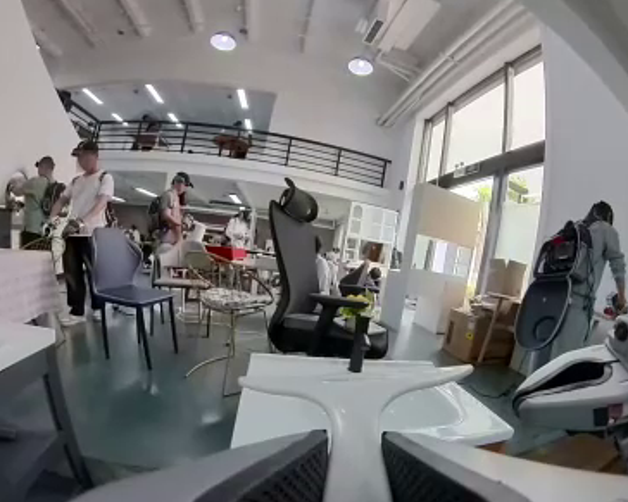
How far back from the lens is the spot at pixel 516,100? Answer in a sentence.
From where the picture was taken, the spot at pixel 516,100 is about 3.16 metres away.

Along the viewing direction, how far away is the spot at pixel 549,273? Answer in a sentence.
The z-distance from the camera to the spot at pixel 549,273 is 1.19 metres.

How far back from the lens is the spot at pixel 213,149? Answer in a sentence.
Along the camera's viewing axis, the spot at pixel 213,149 is 6.75 metres out.

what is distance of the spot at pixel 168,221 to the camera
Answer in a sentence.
The distance from the camera to the spot at pixel 168,221 is 2.90 metres.

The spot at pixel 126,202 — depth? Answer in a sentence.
The estimated depth of the spot at pixel 126,202 from the camera is 6.66 metres.

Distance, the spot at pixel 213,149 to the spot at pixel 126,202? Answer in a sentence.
The straight-line distance between the spot at pixel 213,149 and the spot at pixel 126,202 is 2.76 metres.

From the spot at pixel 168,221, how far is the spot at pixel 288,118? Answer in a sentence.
A string stretched from the spot at pixel 168,221 to the spot at pixel 288,118 would measure 4.76 metres.

